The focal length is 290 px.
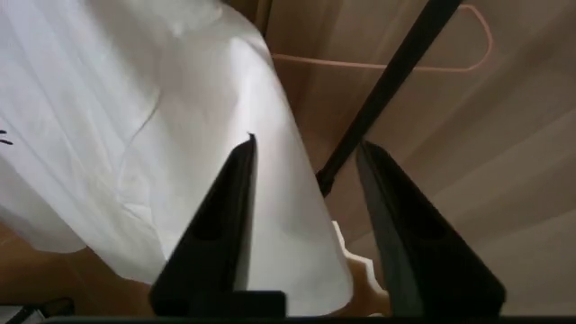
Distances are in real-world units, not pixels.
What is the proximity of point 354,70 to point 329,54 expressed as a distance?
72 millimetres

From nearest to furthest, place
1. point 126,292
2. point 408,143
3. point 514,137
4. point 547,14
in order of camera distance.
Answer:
point 547,14, point 514,137, point 408,143, point 126,292

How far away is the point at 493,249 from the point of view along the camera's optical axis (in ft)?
2.480

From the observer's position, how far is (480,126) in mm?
568

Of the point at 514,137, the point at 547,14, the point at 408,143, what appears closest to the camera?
the point at 547,14

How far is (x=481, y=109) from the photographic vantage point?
547 millimetres

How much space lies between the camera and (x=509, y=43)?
0.451 meters

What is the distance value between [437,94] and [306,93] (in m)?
0.364

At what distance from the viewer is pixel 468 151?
62.1 centimetres

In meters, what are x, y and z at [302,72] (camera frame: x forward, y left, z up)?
(0.796, -0.043, 0.249)

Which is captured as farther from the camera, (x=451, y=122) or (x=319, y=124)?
(x=319, y=124)

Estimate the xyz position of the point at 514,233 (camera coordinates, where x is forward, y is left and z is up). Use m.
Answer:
(0.675, -0.535, -0.166)

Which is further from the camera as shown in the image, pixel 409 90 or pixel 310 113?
pixel 310 113

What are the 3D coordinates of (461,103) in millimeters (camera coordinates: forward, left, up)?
(564, -341, 116)

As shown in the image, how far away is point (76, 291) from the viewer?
0.918 meters

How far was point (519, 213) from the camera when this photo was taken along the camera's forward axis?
632mm

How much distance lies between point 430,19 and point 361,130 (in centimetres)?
12.3

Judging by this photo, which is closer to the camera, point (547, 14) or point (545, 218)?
point (547, 14)

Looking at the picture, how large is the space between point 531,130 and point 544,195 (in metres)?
0.154

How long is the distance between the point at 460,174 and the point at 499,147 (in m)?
0.118

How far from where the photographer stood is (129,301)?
3.083ft

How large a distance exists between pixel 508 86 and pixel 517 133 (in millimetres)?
97

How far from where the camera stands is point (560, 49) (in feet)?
1.375
